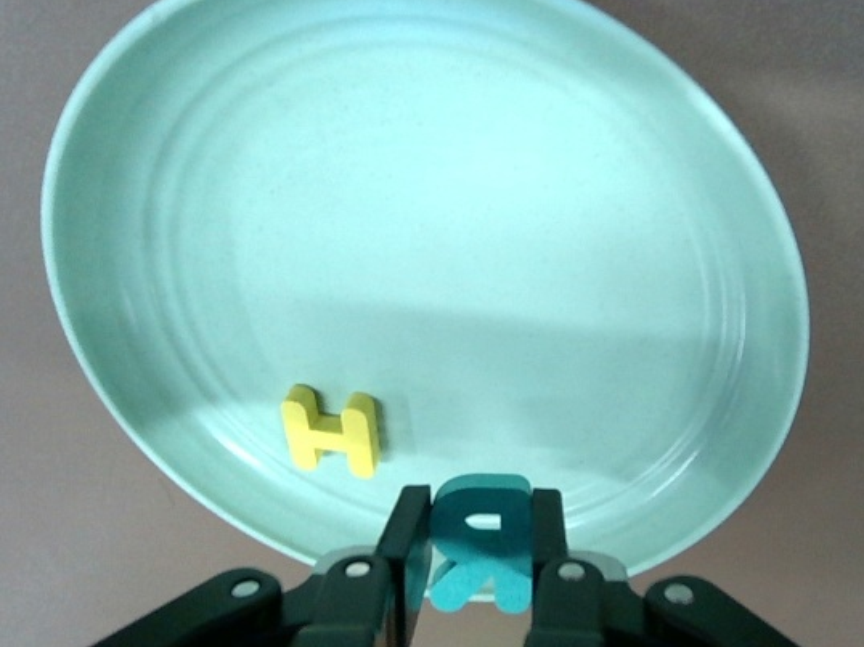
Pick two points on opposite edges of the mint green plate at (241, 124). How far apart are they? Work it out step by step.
True span: about 18.6 cm
Edge pixels: (43, 245), (802, 271)
Apparent span = sqrt((802 - 43)^2 + (271 - 245)^2) = 759 px
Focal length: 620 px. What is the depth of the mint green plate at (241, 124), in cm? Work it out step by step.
Depth = focal length * true span / apparent span = 620 * 18.6 / 759 = 15.2 cm
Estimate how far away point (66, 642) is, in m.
0.327
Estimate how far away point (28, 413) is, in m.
0.236
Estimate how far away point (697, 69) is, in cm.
14.6
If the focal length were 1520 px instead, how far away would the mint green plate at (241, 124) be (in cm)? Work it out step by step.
Depth = focal length * true span / apparent span = 1520 * 18.6 / 759 = 37.2 cm
